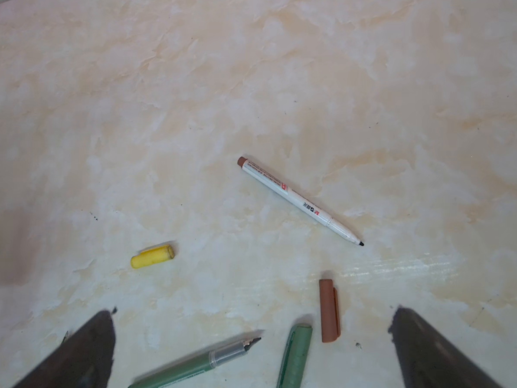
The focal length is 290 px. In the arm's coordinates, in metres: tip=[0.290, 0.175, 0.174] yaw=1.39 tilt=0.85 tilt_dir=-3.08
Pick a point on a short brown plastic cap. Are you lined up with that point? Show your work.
Short brown plastic cap: pixel (329, 310)
Spot straight below the gripper: (302, 292)
Gap right in the image ≈ 0.021 m
Gap up in the image ≈ -0.011 m
Image right, in the arm's axes = (cos(yaw), sin(yaw)) = (cos(1.39), sin(1.39)) = (0.180, 0.984)
Image up, in the arm's axes = (-sin(yaw), cos(yaw)) = (-0.984, 0.180)
Move = gap right × image right + gap up × image up = 0.021 × (0.180, 0.984) + (-0.011) × (-0.984, 0.180) = (0.015, 0.019) m
Goal = tip + move = (0.290, 0.175) + (0.015, 0.019) = (0.305, 0.194) m
Length of the move = √(0.015² + 0.019²) = 0.024 m
Lined up (within 0.02 m)? 0.024 ≥ 0.02, so no
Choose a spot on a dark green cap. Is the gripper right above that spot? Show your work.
Dark green cap: pixel (292, 369)
Spot straight below the gripper: (302, 292)
Gap right in the image ≈ -0.009 m
Gap up in the image ≈ -0.049 m
Image right, in the arm's axes = (cos(yaw), sin(yaw)) = (cos(1.39), sin(1.39)) = (0.180, 0.984)
Image up, in the arm's axes = (-sin(yaw), cos(yaw)) = (-0.984, 0.180)
Move = gap right × image right + gap up × image up = -0.009 × (0.180, 0.984) + (-0.049) × (-0.984, 0.180) = (0.047, -0.018) m
Goal = tip + move = (0.290, 0.175) + (0.047, -0.018) = (0.337, 0.157) m
Length of the move = √(0.047² + (-0.018)²) = 0.050 m
Lined up (within 0.02 m)? 0.050 ≥ 0.02, so no
